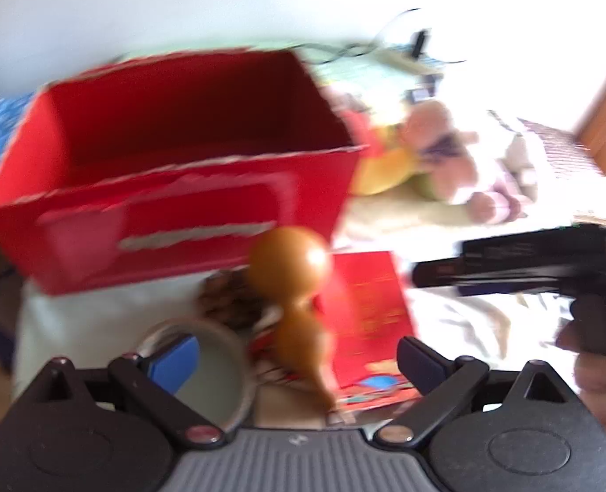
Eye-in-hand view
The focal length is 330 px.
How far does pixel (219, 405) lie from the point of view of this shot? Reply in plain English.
It's 21.3 cm away.

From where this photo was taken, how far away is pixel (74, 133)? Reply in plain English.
Approximately 29.3 cm.

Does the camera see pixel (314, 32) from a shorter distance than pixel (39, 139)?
no

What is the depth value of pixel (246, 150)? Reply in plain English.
Its depth is about 38.1 cm.

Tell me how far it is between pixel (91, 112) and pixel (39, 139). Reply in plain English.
Around 6.9 cm, point to point.

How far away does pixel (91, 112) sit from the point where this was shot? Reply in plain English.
Its depth is about 28.3 cm.

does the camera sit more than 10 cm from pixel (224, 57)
yes

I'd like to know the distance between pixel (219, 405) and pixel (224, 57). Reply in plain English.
32.3 cm or so.

